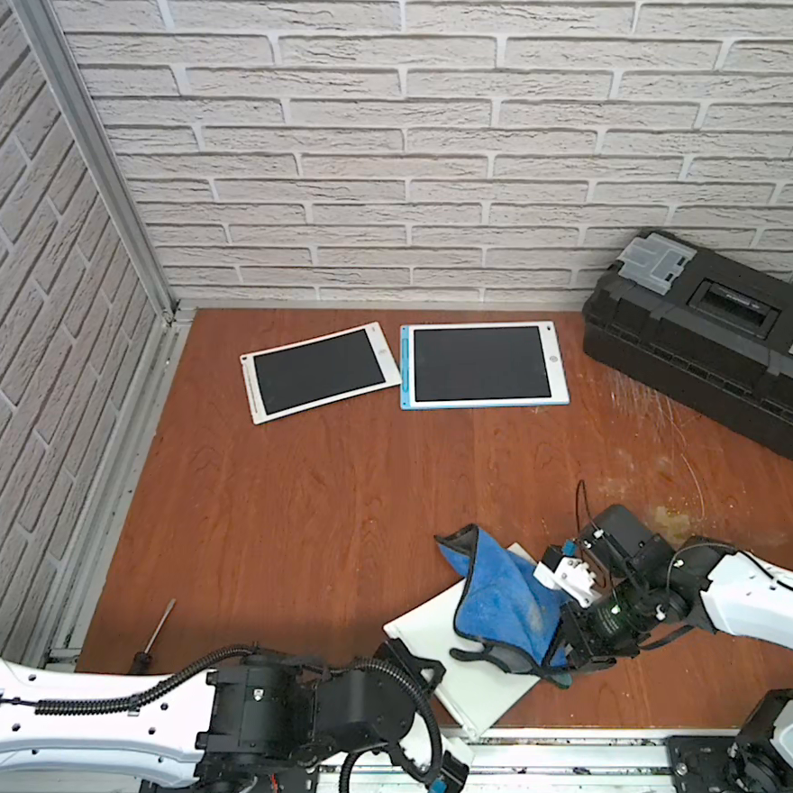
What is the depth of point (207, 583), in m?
0.899
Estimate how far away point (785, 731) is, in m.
0.628
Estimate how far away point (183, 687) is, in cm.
53.0
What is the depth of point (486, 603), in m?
0.805
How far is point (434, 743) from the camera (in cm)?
55.8
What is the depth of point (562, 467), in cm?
102.2
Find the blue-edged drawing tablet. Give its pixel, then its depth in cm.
(442, 365), 113.8 cm
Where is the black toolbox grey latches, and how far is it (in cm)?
(784, 368), 92.7 cm
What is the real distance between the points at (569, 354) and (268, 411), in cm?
52.9
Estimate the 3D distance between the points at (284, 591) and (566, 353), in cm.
61.1
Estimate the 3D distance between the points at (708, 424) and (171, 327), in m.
0.974
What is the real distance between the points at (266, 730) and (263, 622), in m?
0.345
